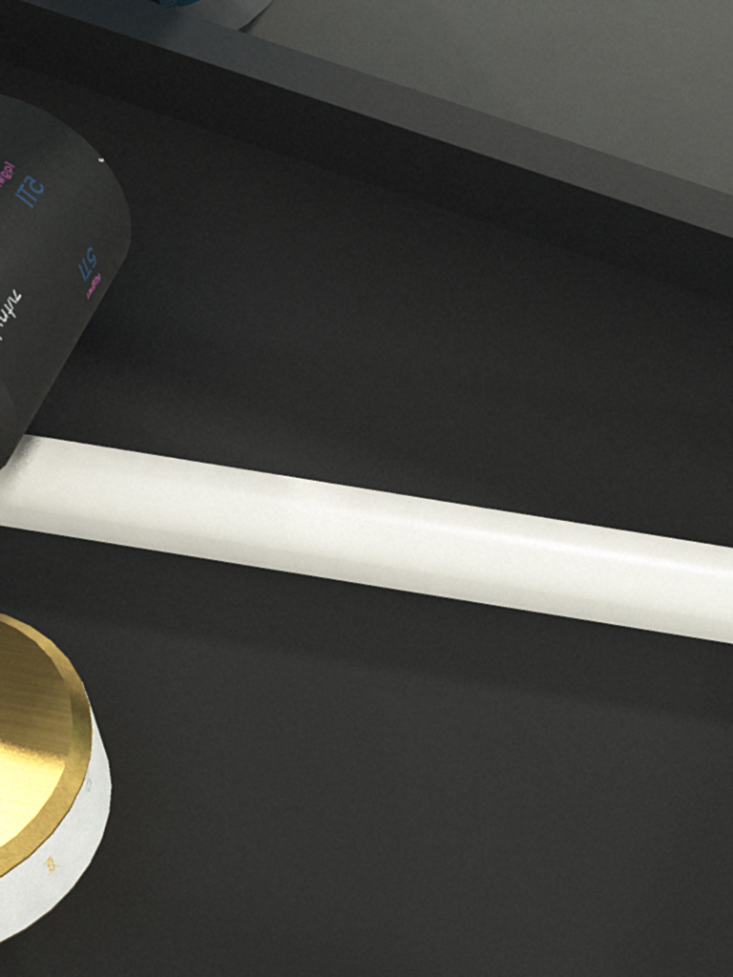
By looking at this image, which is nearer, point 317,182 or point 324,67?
point 324,67

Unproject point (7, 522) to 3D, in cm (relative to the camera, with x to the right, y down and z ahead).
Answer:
(-9.5, 0.9, 64.6)

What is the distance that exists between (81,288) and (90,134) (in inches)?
3.87

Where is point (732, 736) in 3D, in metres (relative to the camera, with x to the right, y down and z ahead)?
(0.098, 0.066, 0.657)

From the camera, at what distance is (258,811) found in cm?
65.5

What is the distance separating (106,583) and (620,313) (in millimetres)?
158

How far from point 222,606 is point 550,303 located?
0.121 m

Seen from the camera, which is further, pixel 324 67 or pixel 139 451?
pixel 139 451

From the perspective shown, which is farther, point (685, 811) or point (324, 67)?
point (685, 811)

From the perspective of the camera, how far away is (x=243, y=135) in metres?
0.666

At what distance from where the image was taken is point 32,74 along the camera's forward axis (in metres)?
0.676

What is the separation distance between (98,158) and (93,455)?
0.085m

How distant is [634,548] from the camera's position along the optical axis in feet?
2.098

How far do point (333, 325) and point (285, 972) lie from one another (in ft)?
0.572

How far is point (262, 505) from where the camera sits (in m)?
0.638

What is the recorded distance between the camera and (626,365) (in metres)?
0.668

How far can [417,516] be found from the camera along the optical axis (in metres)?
0.640

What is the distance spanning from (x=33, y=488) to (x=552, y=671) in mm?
147

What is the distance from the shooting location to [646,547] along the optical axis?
0.640 m

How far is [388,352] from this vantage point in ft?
2.192

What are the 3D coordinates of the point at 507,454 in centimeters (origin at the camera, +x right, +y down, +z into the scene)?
(3.8, -0.9, 66.5)
